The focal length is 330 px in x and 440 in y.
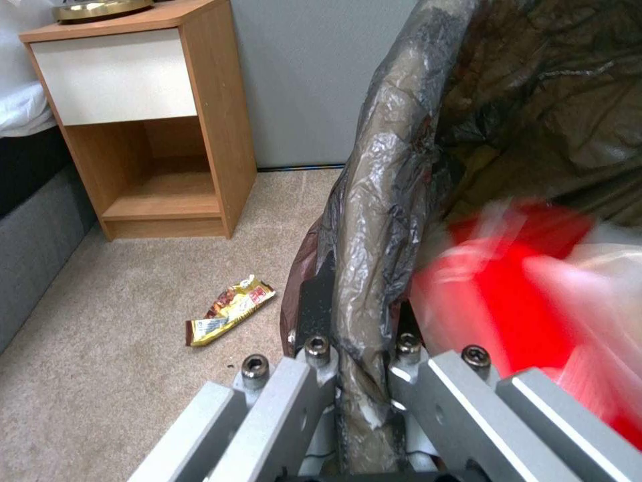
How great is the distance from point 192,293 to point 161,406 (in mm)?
211

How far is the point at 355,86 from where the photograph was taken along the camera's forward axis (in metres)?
0.867

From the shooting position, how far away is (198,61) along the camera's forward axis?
0.693 metres

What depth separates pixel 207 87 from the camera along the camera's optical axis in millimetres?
729

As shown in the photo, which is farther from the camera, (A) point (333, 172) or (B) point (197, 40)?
(A) point (333, 172)

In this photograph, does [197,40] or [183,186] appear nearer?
[197,40]

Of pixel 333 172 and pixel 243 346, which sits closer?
pixel 243 346

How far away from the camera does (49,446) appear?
52.8 centimetres

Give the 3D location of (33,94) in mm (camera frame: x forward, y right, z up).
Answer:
(744, -659, 256)

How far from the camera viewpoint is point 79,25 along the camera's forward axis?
717 mm

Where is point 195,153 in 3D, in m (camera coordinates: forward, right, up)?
(1.056, -0.404, 0.216)

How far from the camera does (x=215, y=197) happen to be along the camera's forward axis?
0.888 metres

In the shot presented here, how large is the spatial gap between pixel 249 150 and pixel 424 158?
0.904m

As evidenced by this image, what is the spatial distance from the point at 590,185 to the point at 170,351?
661 millimetres

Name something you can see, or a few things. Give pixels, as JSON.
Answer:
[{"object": "black bag liner", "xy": [374, 221]}]

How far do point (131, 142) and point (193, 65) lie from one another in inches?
17.33

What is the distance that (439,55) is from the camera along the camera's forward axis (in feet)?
0.410

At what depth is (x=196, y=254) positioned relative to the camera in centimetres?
82.1
